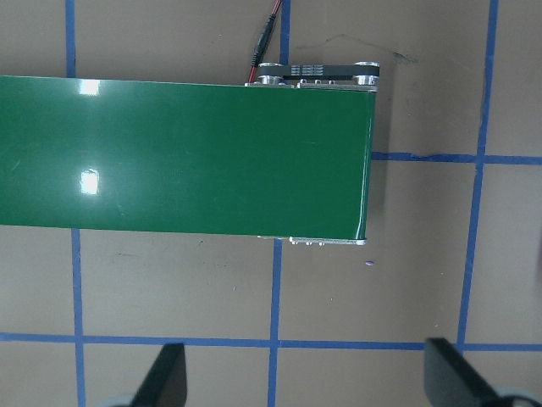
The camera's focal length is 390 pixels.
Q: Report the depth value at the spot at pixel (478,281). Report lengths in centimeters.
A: 49.2 cm
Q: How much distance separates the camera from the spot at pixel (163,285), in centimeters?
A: 48.5 cm
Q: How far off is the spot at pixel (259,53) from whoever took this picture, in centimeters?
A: 44.2 cm
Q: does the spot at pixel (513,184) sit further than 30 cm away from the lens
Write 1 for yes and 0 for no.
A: 1
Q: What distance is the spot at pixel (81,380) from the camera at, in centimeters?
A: 50.1 cm
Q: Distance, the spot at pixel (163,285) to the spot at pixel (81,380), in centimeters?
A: 16.8 cm
